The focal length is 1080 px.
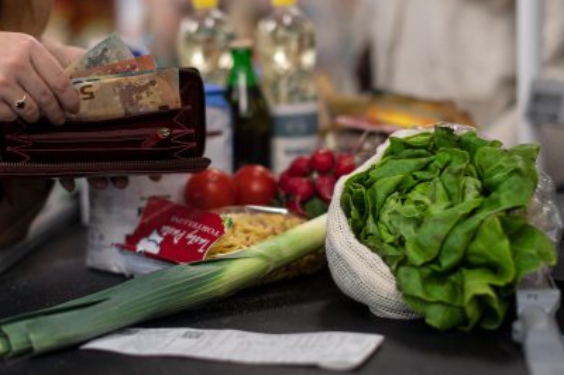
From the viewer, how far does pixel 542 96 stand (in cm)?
223

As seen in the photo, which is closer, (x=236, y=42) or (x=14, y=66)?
(x=14, y=66)

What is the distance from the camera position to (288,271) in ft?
5.07

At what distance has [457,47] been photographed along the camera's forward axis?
3.25m

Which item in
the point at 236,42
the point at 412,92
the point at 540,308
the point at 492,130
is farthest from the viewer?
the point at 412,92

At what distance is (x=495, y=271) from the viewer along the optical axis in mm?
1225

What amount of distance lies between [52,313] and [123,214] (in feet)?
1.38

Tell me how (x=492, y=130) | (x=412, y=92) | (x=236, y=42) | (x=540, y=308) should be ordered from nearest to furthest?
1. (x=540, y=308)
2. (x=236, y=42)
3. (x=492, y=130)
4. (x=412, y=92)

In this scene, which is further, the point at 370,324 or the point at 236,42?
the point at 236,42

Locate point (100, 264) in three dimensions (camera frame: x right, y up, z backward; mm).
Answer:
(-279, -118, -1672)

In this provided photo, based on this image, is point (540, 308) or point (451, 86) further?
point (451, 86)

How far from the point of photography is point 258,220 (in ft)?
5.40

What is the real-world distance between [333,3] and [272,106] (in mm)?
5572

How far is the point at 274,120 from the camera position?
2132mm

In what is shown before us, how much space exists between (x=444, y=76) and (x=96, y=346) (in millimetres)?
2256

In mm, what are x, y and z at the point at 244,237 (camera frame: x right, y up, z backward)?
(-54, -72, -1556)

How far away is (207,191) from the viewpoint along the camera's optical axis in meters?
1.80

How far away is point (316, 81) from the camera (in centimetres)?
260

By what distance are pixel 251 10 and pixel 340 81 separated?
2.11 metres

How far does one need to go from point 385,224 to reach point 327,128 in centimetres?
89

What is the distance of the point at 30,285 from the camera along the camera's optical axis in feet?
5.25

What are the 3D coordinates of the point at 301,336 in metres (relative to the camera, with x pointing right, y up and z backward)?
(0.02, -0.17, -1.26)

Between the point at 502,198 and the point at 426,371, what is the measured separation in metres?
0.25
